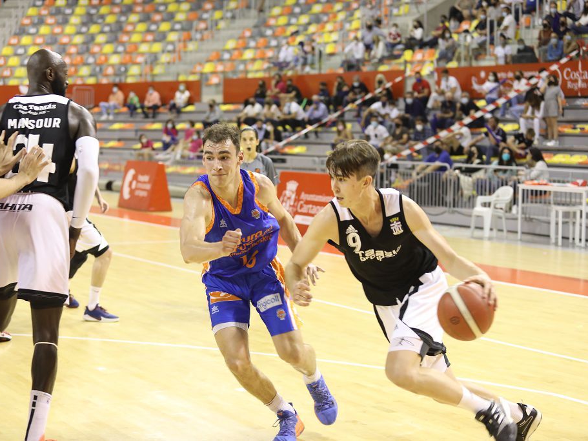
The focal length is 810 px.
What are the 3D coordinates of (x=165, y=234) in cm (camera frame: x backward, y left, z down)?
(-1444, 229, 24)

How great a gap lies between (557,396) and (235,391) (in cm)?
223

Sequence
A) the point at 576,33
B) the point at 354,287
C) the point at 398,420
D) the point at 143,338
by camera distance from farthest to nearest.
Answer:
the point at 576,33 > the point at 354,287 > the point at 143,338 > the point at 398,420

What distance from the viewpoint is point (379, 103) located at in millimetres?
19165

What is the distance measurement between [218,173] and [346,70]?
58.8 feet

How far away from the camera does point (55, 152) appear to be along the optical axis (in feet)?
15.1

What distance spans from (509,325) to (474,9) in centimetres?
1438

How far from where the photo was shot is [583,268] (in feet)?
37.0

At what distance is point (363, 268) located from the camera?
438 centimetres

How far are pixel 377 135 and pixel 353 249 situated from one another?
14339 mm

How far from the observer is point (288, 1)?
2817 centimetres

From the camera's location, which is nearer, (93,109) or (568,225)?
(568,225)

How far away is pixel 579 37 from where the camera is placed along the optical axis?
17.1 metres

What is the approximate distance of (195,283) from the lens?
9987 millimetres

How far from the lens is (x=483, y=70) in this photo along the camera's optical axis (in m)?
18.5

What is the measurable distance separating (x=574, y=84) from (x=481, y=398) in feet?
47.3

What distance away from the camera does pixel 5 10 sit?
32524mm

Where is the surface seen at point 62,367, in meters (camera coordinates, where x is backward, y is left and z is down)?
(-6.19, 1.78, 1.12)

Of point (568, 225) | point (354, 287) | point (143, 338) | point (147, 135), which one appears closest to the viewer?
point (143, 338)

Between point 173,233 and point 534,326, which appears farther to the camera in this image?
point 173,233

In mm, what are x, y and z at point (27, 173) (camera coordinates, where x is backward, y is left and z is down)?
(-4098, 1352, -239)

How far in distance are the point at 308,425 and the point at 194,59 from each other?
81.4ft

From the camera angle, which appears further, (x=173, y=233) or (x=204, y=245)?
(x=173, y=233)
